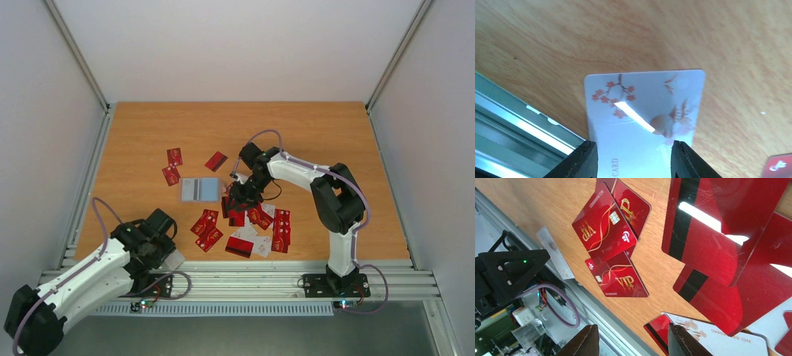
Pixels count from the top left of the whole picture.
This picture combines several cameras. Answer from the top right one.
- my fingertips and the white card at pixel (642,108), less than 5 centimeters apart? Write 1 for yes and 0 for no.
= 1
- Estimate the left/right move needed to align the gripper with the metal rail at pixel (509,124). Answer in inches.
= 2.5 to the left
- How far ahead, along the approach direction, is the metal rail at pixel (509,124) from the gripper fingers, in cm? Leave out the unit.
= 1.2
